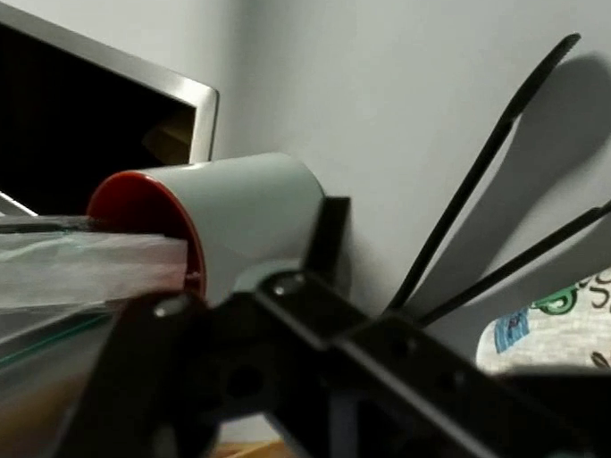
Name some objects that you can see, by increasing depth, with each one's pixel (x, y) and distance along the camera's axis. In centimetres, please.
- black plastic utensil: [517, 104]; 32.4 cm
- white mug: [234, 216]; 33.8 cm

